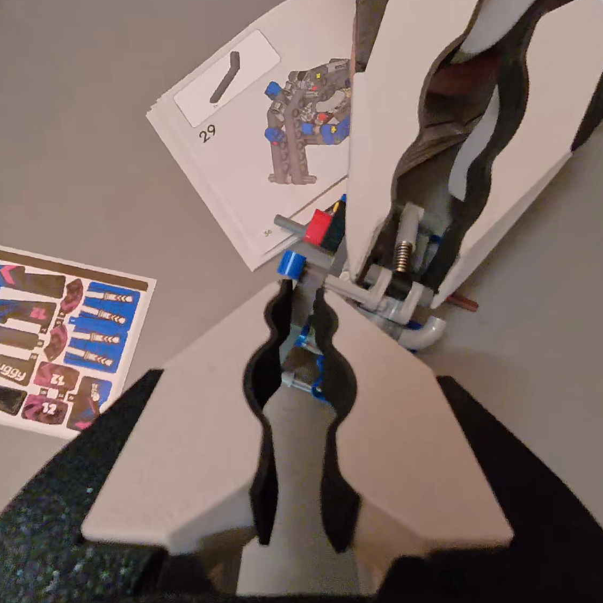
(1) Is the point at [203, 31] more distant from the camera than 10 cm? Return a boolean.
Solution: True
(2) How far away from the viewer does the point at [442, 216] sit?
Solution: About 22 cm.
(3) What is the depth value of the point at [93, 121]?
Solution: About 23 cm.
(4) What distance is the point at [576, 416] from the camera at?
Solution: About 19 cm.
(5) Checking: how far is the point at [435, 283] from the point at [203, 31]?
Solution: About 20 cm.
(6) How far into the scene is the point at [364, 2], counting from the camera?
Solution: About 13 cm.
